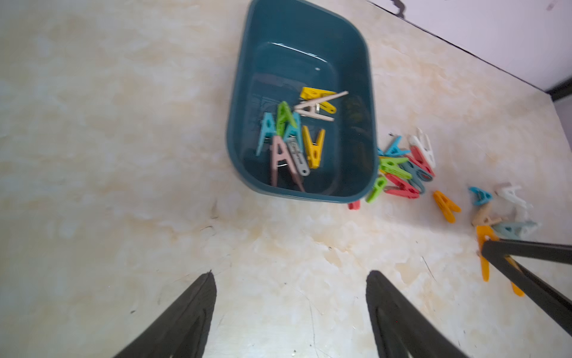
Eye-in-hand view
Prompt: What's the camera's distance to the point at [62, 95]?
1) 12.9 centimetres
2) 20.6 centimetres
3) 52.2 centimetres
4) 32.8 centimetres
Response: 2

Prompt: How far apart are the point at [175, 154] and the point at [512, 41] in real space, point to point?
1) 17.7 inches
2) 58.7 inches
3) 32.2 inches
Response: 3

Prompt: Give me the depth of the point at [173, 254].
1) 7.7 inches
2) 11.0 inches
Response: 1

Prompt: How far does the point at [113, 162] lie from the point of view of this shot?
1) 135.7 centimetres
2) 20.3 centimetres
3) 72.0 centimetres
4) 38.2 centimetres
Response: 2

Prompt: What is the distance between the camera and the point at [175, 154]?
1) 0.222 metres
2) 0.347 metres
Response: 1

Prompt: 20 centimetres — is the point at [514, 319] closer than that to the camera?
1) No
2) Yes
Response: 1

